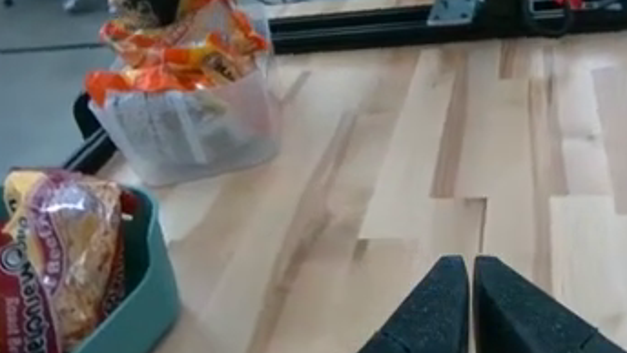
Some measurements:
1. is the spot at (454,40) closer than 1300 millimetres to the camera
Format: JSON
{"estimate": true}
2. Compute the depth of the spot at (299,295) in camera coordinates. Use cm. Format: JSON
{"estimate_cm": 38.2}
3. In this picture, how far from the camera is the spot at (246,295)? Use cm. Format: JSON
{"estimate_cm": 39.5}
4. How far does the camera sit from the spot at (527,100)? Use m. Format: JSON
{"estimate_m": 0.506}
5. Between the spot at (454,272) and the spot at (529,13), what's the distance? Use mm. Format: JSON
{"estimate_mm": 582}
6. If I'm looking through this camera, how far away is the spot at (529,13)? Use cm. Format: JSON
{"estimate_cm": 60.3}
